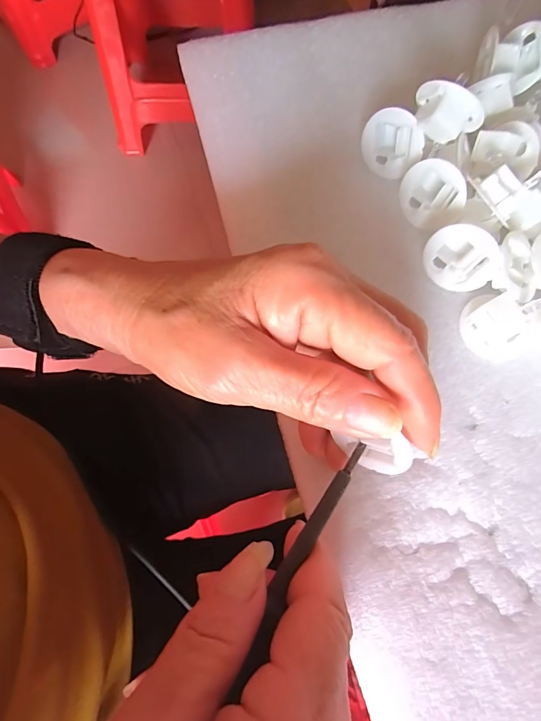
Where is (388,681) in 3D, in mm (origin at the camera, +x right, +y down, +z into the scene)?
(45, 123, 154)

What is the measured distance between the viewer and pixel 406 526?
17.2 centimetres

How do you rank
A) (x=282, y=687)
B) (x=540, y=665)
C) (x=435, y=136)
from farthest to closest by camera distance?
(x=435, y=136) > (x=540, y=665) > (x=282, y=687)

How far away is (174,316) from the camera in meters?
0.14

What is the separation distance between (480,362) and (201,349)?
13.6 centimetres

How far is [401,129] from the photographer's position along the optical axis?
19.9cm

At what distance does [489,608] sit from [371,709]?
6.0 centimetres

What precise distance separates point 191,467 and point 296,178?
0.784 feet

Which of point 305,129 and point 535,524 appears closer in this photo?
point 535,524

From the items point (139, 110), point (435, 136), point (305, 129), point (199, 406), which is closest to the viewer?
point (435, 136)

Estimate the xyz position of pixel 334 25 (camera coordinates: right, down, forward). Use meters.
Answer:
(0.039, -0.204, 0.244)

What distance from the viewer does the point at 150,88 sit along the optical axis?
0.99 metres

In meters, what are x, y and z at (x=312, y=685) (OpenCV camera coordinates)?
(0.011, 0.086, 0.106)

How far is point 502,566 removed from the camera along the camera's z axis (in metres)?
0.17

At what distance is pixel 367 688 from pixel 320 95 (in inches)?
11.50

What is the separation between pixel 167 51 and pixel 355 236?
138.4cm

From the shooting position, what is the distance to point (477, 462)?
18.0 centimetres

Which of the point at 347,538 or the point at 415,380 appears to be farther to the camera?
the point at 347,538

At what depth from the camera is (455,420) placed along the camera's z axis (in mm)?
184

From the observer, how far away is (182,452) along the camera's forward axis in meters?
0.34

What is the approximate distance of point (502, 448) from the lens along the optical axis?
181 millimetres

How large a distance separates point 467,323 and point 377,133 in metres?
0.11

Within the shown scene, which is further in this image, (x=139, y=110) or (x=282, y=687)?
(x=139, y=110)
